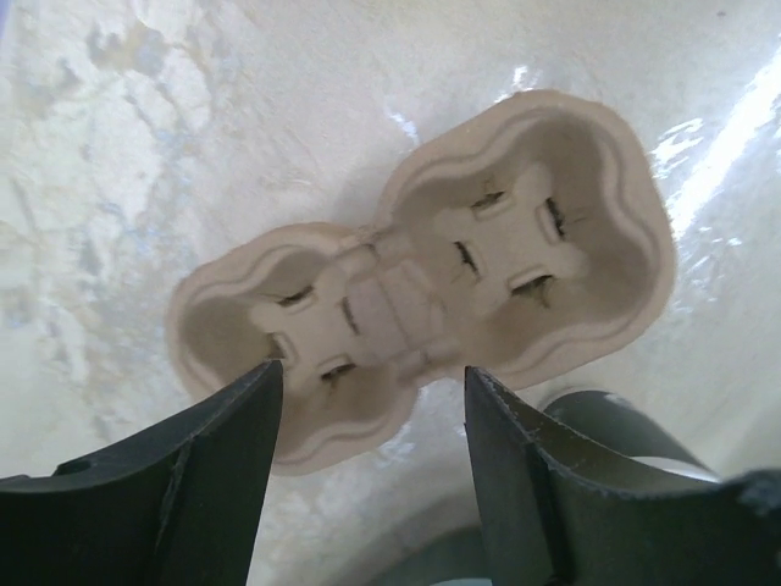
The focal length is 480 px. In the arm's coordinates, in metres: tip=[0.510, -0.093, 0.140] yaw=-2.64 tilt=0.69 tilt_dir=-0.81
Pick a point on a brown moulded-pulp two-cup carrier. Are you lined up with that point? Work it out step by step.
Brown moulded-pulp two-cup carrier: at (514, 255)
Spot straight below the gripper: (402, 334)
Error right in the image ≈ 0.046 m
Error up in the image ≈ 0.030 m
Image right, in the arm's axes = (cos(yaw), sin(yaw)) = (cos(-2.64), sin(-2.64)) = (-0.877, -0.481)
Image up, in the arm's axes = (-sin(yaw), cos(yaw)) = (0.481, -0.877)
Move = error right · image right + error up · image up = 0.046 · (-0.877, -0.481) + 0.030 · (0.481, -0.877) = (-0.026, -0.048) m
New position = tip + move = (0.510, -0.093) + (-0.026, -0.048) = (0.484, -0.141) m
Length of the move = √((-0.026)² + (-0.048)²) = 0.055 m
Lined up (within 0.02 m)? 0.055 ≥ 0.02, so no
